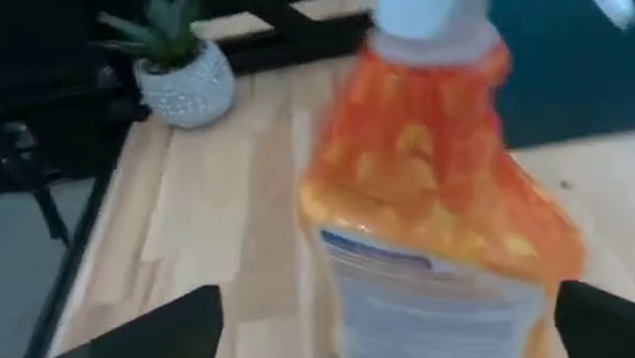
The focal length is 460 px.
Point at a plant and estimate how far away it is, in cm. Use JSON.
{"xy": [162, 42], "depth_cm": 44.0}
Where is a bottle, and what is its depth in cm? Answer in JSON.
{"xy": [447, 241], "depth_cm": 18.3}
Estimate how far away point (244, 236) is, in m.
0.374
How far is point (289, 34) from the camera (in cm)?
53.7
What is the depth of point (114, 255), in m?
0.378
